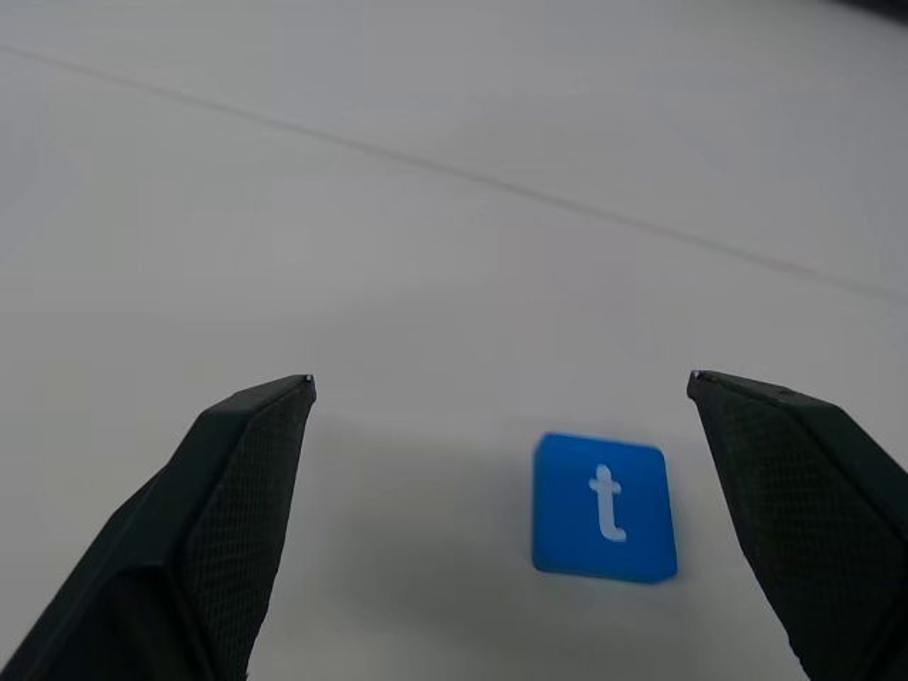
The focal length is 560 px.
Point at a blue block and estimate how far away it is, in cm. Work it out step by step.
Location: (600, 490)
Edge pixels: (534, 507), (671, 509)
Span in pixels = sqrt((671 - 534)^2 + (509 - 507)^2) = 137 px
Actual span: about 3.1 cm
Distance = focal length * actual span / span in pixels = 560 * 3.1 / 137 = 12.7 cm
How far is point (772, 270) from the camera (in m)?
0.186
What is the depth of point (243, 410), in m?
0.076
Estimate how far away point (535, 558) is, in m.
0.116
